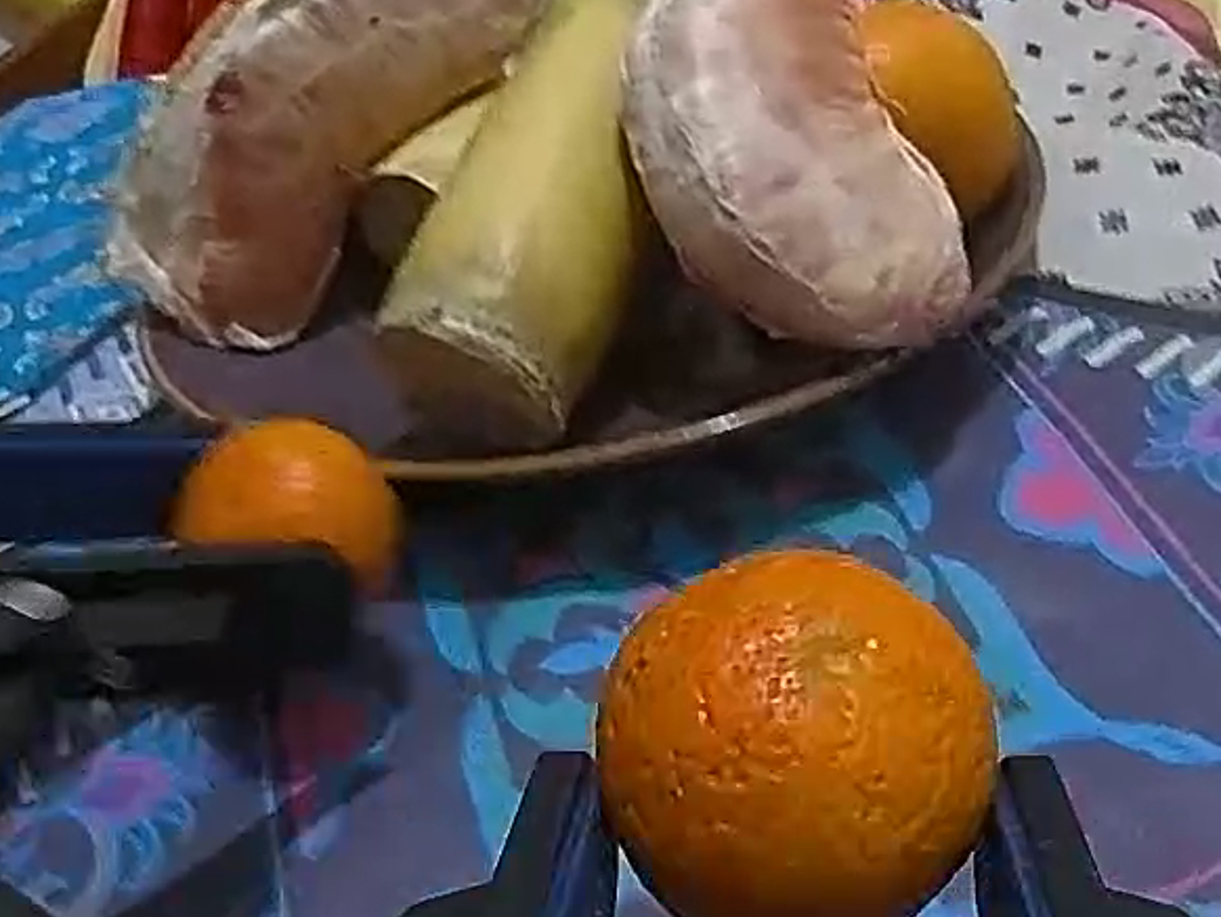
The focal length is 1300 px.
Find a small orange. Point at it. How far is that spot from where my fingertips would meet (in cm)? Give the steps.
Where the fingertips would meet: at (793, 841), depth: about 12.9 cm
Small orange: at (791, 716), depth: about 10.5 cm
Forward = object depth - fingertip depth = 10.5 - 12.9 = -2.4 cm
Right of the fingertips: about 0.0 cm
Down from the fingertips: about -1.7 cm
Total distance = sqrt(forward^2 + right^2 + down^2) = sqrt((-2.4)^2 + 0.0^2 + (-1.7)^2) = 2.9 cm
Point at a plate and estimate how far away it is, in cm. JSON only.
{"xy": [720, 385], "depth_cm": 22.1}
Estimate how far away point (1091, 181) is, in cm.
27.9
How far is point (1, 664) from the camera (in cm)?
11.4
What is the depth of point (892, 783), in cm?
10.4
